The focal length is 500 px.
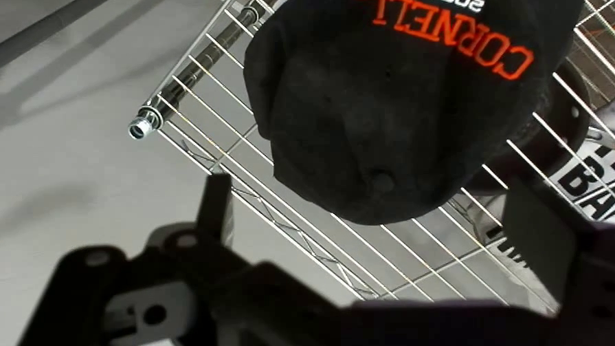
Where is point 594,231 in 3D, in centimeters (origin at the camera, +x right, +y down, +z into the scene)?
(7.0, 1.4, 12.9)

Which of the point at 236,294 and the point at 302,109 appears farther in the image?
the point at 302,109

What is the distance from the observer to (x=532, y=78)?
1.042 feet

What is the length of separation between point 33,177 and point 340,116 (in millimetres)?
598

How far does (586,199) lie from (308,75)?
579 millimetres

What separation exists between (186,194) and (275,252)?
185mm

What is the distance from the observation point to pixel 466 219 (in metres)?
0.849

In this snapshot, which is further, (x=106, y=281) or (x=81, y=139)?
(x=81, y=139)

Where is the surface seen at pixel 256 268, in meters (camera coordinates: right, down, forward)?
(-0.010, 0.018, 0.098)

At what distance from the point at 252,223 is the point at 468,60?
0.629 m

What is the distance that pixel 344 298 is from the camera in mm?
894

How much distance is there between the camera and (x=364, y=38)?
32.3cm

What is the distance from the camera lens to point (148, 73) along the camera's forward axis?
1.033 meters

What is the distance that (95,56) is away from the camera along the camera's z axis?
98.5 cm

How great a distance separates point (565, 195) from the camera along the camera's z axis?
76.9 centimetres

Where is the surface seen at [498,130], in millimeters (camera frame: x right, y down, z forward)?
(122, -28, 330)

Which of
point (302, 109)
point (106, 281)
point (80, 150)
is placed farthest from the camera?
point (80, 150)

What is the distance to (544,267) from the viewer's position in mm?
143

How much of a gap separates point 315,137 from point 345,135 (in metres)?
0.028

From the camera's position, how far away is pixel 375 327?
0.274 ft

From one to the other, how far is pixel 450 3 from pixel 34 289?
2.025 ft

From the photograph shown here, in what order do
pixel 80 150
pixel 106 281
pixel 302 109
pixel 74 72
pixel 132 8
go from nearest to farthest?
1. pixel 106 281
2. pixel 302 109
3. pixel 80 150
4. pixel 74 72
5. pixel 132 8

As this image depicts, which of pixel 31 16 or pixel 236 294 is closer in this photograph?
pixel 236 294
